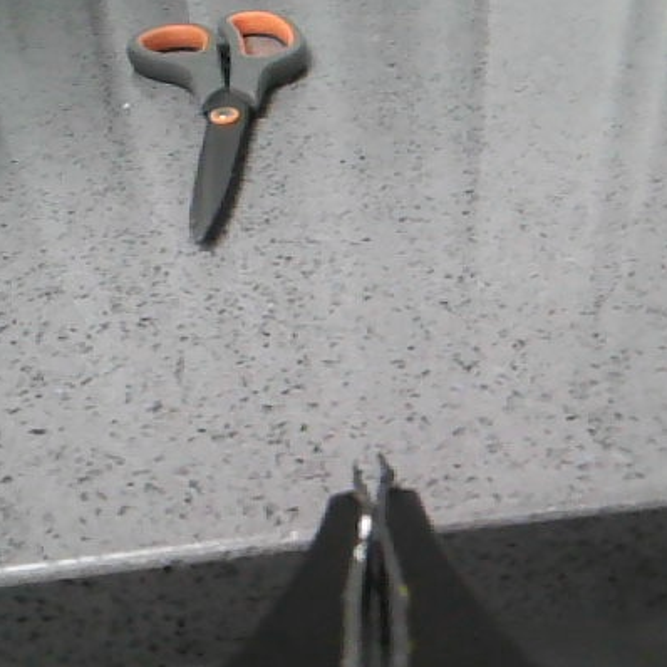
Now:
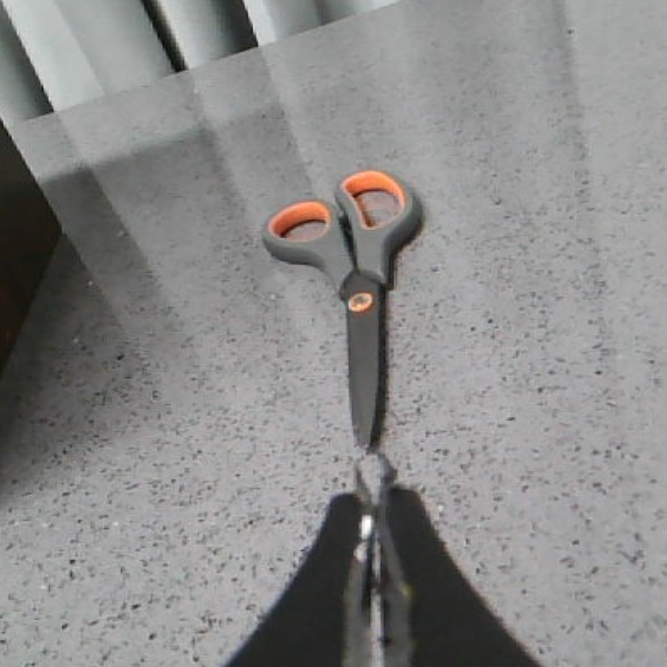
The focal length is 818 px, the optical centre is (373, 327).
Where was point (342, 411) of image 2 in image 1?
[181, 211]
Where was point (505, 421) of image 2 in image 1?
[359, 240]
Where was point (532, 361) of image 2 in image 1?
[398, 195]
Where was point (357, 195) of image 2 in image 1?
[243, 34]
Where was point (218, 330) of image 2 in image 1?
[55, 125]
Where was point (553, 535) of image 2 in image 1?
[388, 340]
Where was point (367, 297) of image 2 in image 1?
[233, 112]
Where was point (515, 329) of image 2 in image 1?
[386, 167]
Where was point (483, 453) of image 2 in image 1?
[329, 264]
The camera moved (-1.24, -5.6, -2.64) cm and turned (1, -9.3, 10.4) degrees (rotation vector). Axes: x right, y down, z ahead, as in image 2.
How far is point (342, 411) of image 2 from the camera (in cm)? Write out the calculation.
Same point in image 1: (181, 211)
Lens distortion: small
Without the rotation = (181, 211) rotated by (-1, 9.3, -10.4) degrees = (301, 252)
Shift in y = 252 − 411 = -159 px
Pixels from centre = 252 − 327 = -75 px
Depth = (focal length × move down − pixels from centre × move ahead) / shift = (818 × (-5.6) − (-75) × (-2.64)) / (-159) = (-4580.8 − 198) / (-159) = -4778.8 / (-159) = 30.1 cm
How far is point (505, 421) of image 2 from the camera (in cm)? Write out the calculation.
Same point in image 1: (359, 240)
Lens distortion: small
Without the rotation = (359, 240) rotated by (-1, 9.3, -10.4) degrees = (477, 246)
Shift in y = 246 − 421 = -175 px
Pixels from centre = 246 − 327 = -81 px
Depth = (focal length × move down − pixels from centre × move ahead) / shift = (818 × (-5.6) − (-81) × (-2.64)) / (-175) = (-4580.8 − 213.84) / (-175) = -4794.64 / (-175) = 27.4 cm
